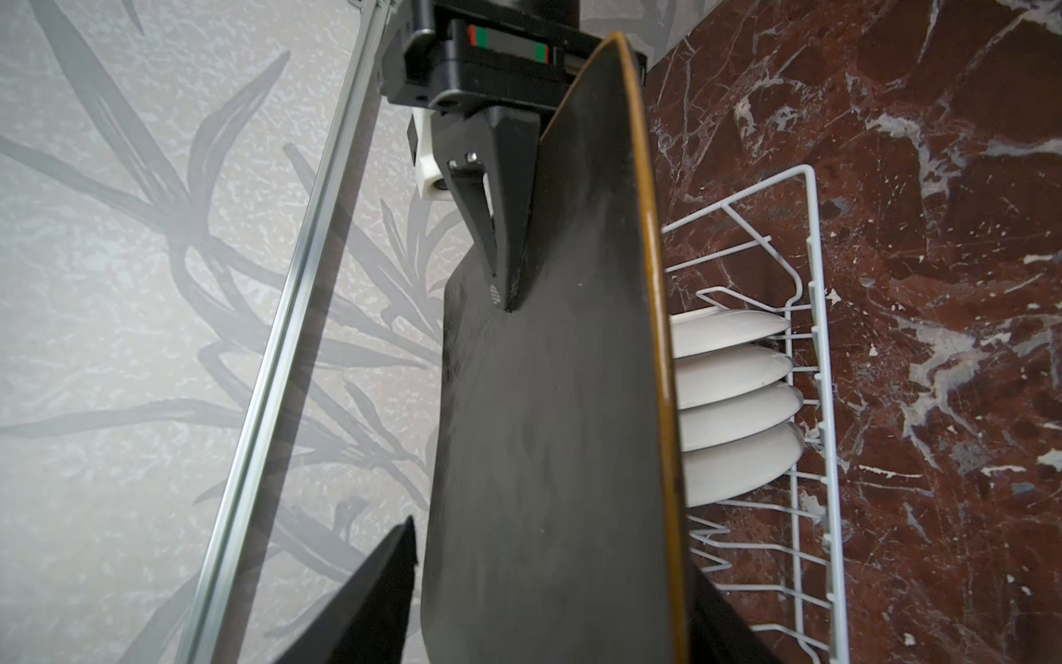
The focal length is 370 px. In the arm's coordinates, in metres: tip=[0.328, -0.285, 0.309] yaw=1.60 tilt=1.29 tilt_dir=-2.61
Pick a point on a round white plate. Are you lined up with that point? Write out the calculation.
Round white plate: at (732, 468)
Going straight down, the gripper lands at: (937, 553)
Gap right in the image: about -0.036 m
Gap up in the image: about 0.040 m
Image right, in the arm's axes = (cos(yaw), sin(yaw)) = (cos(1.60), sin(1.60)) = (-0.029, 1.000)
Image up, in the arm's axes = (-sin(yaw), cos(yaw)) = (-1.000, -0.029)
Move = gap right * image right + gap up * image up = -0.036 * (-0.029, 1.000) + 0.040 * (-1.000, -0.029) = (-0.039, -0.037) m
Goal = tip + move = (0.328, -0.285) + (-0.039, -0.037) = (0.289, -0.322) m
Length of the move = sqrt((-0.039)^2 + (-0.037)^2) = 0.054 m
Lined up (within 0.02 m)? 0.054 >= 0.02, so no
